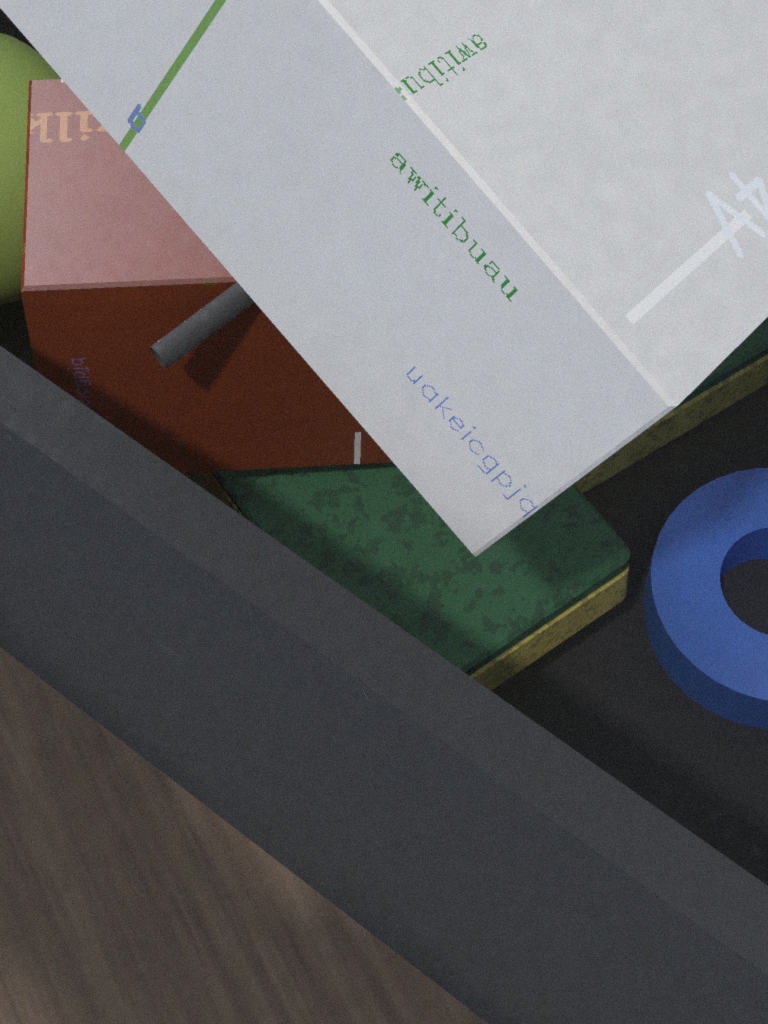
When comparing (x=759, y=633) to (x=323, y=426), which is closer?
(x=323, y=426)

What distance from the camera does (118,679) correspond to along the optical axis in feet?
1.42

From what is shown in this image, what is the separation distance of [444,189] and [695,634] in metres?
0.22

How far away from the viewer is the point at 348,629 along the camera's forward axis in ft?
1.03

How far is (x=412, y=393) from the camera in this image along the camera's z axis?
310 mm

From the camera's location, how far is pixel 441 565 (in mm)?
447

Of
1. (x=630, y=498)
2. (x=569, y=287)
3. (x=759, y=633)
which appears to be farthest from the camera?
(x=630, y=498)

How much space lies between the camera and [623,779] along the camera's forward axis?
47.5 centimetres

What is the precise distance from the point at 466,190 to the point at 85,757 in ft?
0.82

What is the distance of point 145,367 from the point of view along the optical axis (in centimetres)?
41.4

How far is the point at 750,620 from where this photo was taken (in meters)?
0.49

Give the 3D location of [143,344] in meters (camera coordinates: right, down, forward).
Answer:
(-0.053, -0.037, 0.407)

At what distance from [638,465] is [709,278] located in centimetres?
22.5

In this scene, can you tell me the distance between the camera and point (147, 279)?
1.288ft

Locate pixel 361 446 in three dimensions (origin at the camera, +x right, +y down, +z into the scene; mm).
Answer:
(-5, -16, 444)

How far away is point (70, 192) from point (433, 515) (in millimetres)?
118

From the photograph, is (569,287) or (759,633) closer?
(569,287)

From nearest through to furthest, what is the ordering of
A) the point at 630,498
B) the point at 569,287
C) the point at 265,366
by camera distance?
1. the point at 569,287
2. the point at 265,366
3. the point at 630,498

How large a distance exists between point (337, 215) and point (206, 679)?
0.385ft

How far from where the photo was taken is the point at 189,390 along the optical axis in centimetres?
42.2

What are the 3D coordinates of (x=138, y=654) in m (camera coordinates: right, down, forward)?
(-0.053, 0.031, 0.400)

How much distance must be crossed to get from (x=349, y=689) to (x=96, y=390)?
0.431 ft

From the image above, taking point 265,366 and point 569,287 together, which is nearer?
point 569,287
